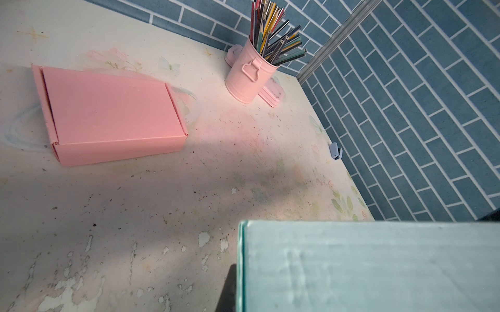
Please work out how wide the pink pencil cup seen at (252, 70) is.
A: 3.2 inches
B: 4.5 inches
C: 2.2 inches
B
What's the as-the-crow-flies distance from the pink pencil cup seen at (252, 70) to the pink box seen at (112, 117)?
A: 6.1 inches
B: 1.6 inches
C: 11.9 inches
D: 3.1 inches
C
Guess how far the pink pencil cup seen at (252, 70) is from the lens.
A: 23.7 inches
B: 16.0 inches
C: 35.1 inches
B
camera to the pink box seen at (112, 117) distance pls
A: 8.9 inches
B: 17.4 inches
A
